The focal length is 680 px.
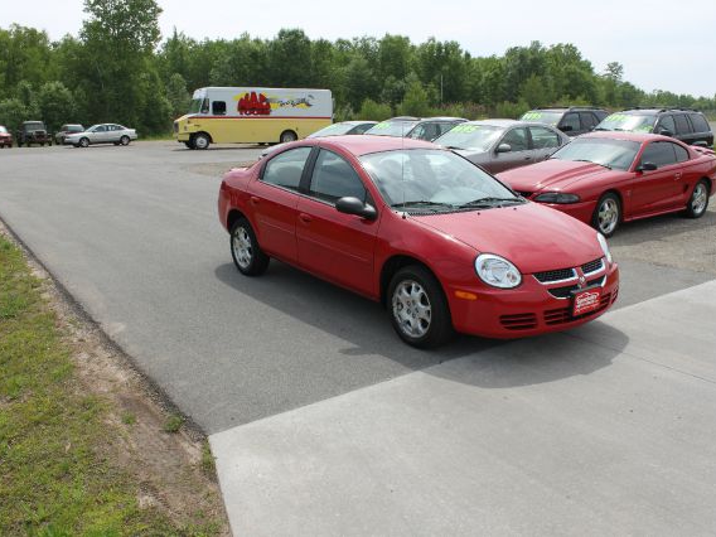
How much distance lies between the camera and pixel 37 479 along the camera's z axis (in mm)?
3511

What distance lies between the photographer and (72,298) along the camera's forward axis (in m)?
6.85

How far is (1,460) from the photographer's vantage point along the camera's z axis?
12.2 ft

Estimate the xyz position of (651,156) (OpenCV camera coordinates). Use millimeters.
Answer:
(4585, -1745, 10581)

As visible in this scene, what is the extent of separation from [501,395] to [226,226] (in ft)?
14.4

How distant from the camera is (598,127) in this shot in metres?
17.4

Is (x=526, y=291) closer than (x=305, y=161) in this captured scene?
Yes

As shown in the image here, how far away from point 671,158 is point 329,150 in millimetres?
6944

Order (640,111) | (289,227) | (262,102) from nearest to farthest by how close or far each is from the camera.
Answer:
(289,227), (640,111), (262,102)

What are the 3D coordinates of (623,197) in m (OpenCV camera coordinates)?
(3.93, -1.05, 10.02)

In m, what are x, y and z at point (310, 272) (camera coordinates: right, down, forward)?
(-0.45, 0.04, 6.58)

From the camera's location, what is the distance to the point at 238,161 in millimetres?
25101

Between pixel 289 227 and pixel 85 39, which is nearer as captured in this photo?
pixel 289 227

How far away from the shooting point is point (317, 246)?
249 inches

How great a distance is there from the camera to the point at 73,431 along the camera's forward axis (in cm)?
401

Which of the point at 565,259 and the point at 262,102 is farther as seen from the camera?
the point at 262,102

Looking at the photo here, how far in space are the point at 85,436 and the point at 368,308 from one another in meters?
3.09

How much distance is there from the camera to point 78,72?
73.7 meters

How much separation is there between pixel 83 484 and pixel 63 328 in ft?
8.96

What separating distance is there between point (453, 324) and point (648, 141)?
7176mm

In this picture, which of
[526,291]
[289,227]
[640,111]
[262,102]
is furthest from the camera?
[262,102]

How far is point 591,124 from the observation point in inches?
794

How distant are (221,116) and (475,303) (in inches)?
1262
